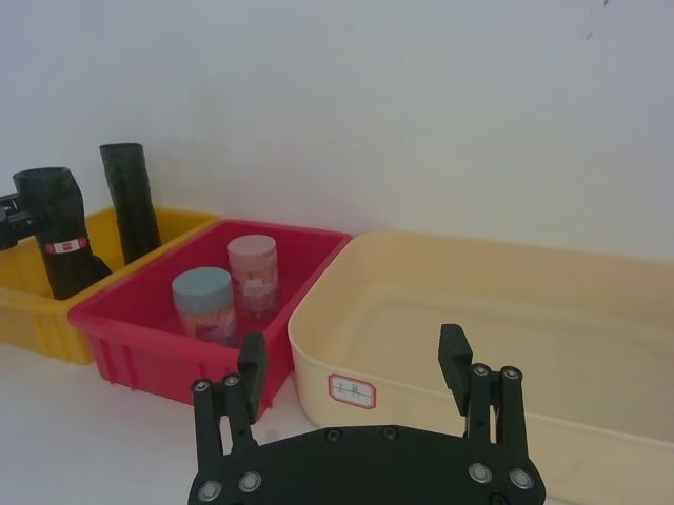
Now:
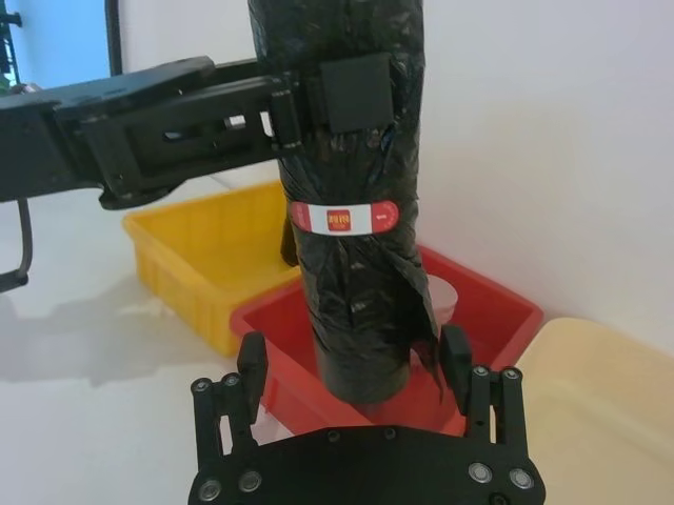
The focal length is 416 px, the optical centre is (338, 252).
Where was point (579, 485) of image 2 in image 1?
[404, 346]
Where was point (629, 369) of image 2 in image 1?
[420, 255]
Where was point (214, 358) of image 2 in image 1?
[74, 367]
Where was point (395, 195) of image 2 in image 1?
moved
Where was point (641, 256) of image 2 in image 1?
[395, 167]
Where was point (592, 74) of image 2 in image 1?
[311, 45]
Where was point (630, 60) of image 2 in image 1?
[329, 30]
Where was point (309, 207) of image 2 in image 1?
moved
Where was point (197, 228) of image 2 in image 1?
[29, 270]
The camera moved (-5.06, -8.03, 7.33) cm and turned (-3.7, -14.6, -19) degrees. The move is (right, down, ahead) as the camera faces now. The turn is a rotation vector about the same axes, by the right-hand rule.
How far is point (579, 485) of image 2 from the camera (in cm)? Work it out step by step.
Same point in image 1: (404, 346)
Lens distortion: small
With the camera's turn undone = (404, 346) rotated by (3.7, 14.6, 19) degrees = (483, 359)
Parallax in y = 359 − 485 = -126 px
Pixels from centre = 359 − 252 = 107 px
Depth = (focal length × move down − pixels from centre × move ahead) ÷ parallax = (416 × (-8.03) − 107 × 7.33) ÷ (-126) = (-3340.48 − 784.31) ÷ (-126) = -4124.79 ÷ (-126) = 32.7 cm
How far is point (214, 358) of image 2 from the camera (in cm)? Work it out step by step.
Same point in image 1: (74, 367)
Lens distortion: small
With the camera's turn undone = (74, 367) rotated by (3.7, 14.6, 19) degrees = (189, 263)
Parallax in y = 263 − 358 = -95 px
Pixels from centre = 263 − 252 = 11 px
Depth = (focal length × move down − pixels from centre × move ahead) ÷ parallax = (416 × (-8.03) − 11 × 7.33) ÷ (-95) = (-3340.48 − 80.63) ÷ (-95) = -3421.11 ÷ (-95) = 36.0 cm
